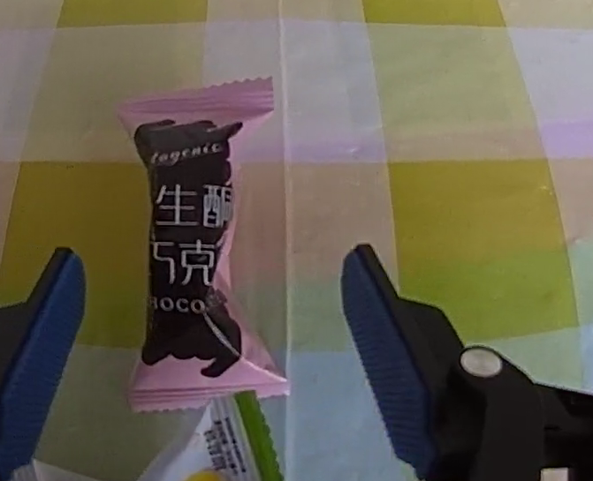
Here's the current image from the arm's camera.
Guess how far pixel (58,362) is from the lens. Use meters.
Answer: Depth: 0.096 meters.
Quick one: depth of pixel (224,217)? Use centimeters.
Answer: Roughly 12.1 centimeters from the viewpoint.
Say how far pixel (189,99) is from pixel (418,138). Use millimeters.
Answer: Roughly 74 millimeters in a straight line.
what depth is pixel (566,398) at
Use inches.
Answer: That's 3.2 inches.
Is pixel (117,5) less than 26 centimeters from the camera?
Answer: Yes
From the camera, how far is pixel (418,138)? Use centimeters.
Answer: About 16.5 centimeters.
